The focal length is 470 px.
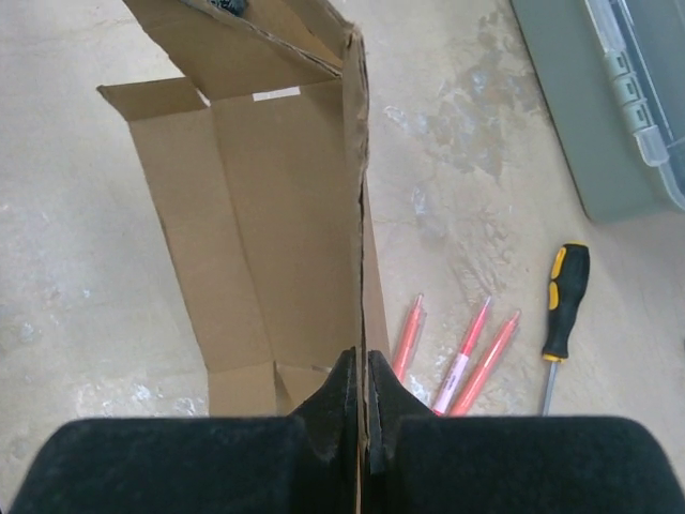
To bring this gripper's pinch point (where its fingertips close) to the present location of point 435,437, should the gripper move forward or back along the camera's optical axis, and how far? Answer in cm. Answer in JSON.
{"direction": "back", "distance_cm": 11.3}

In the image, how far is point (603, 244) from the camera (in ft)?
1.344

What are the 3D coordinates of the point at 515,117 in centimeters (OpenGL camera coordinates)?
(15.9, 12.8, -41.7)

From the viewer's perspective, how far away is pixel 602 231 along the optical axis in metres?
0.412

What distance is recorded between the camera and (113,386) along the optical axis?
1.085 ft

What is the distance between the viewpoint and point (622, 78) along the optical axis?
0.999ft

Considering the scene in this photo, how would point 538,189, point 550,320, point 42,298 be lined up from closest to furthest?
point 42,298 → point 550,320 → point 538,189

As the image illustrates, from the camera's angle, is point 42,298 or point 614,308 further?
point 614,308

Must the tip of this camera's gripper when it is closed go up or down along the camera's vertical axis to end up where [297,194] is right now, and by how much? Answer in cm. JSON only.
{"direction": "up", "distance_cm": 6.1}

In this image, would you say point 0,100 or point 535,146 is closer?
point 0,100

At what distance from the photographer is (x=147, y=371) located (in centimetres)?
33.6

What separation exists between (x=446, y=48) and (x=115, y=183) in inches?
11.92

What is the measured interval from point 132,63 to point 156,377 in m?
0.241

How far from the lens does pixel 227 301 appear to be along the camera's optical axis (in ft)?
0.930

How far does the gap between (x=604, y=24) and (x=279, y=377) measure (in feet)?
1.075

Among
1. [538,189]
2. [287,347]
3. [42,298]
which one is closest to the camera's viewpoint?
[287,347]

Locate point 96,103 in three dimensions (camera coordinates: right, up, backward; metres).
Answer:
(-0.185, 0.116, -0.362)

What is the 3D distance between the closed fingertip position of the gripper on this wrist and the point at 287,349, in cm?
15.5

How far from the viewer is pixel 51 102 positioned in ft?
1.170

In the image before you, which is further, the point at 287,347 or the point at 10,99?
the point at 10,99

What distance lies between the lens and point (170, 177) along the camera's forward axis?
0.258 m

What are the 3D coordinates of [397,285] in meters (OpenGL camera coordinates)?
(0.045, -0.023, -0.373)

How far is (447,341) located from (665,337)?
0.695 ft

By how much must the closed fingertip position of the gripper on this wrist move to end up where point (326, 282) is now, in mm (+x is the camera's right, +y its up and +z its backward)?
(-15, 14, -118)

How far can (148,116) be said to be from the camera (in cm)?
24.2

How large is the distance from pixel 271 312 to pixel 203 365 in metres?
0.094
